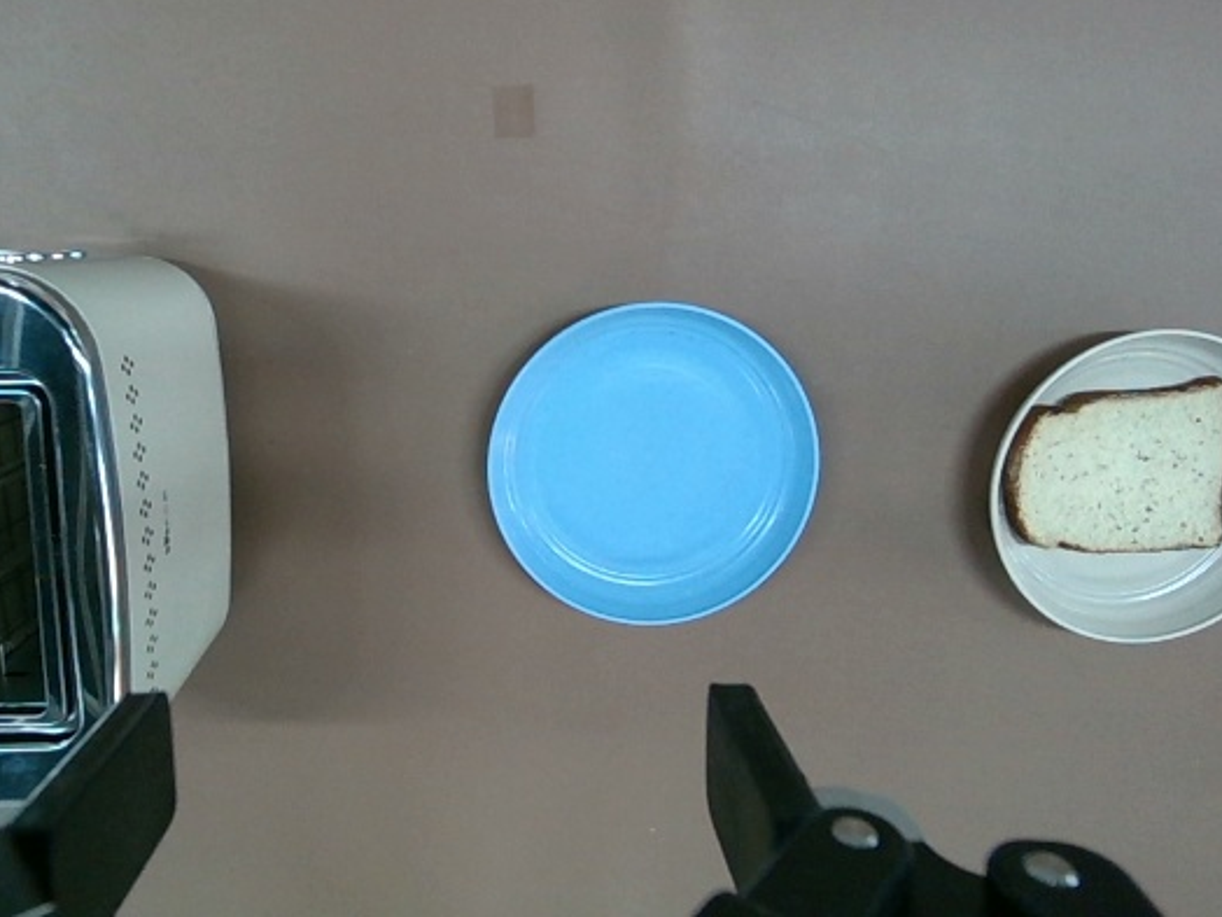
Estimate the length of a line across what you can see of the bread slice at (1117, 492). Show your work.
Real span ~ 10.0 cm
Opposite edges: (1117, 393), (1117, 551)
Span in pixels = 551 - 393 = 158 px
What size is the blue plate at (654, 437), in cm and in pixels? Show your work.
Real span ~ 19.8 cm
Opposite edges: (488, 464), (817, 464)
Span in pixels = 817 - 488 = 329 px
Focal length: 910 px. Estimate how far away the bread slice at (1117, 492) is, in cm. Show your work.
Distance = focal length * real span / span in pixels = 910 * 10.0 / 158 = 57.6 cm
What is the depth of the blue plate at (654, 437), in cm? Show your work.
Distance = focal length * real span / span in pixels = 910 * 19.8 / 329 = 54.8 cm
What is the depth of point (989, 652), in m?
0.585
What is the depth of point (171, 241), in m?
0.536
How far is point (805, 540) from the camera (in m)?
0.571
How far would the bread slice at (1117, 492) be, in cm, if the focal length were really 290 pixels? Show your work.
Distance = focal length * real span / span in pixels = 290 * 10.0 / 158 = 18.4 cm
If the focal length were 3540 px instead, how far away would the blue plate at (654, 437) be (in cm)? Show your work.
Distance = focal length * real span / span in pixels = 3540 * 19.8 / 329 = 213.0 cm
